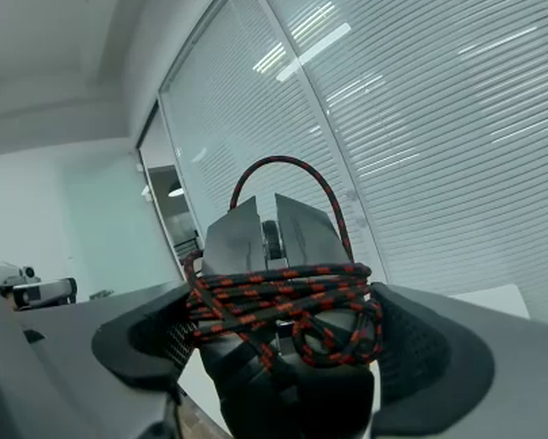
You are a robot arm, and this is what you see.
### Please tell me the depth of point (x=214, y=25) as seen from the camera. In millimeters, please.
About 859 millimeters.

### What's the camera's distance to point (x=418, y=279) in millimeters?
About 658 millimeters.

### From the camera, how far is point (x=148, y=83) in millimeters?
About 1421 millimeters.

### Going by depth from the camera, is point (x=276, y=99) the nearer one relative to point (x=213, y=79)? Return a boolean.
True

### Camera-to-point (x=227, y=69) range in millimeters?
About 907 millimeters.

### Are the camera and point (x=255, y=184) less than 600 millimeters apart? Return a boolean.
False

### Tell me how far it is between point (x=214, y=25) and point (x=255, y=184). In millimeters, please.
About 1022 millimeters.

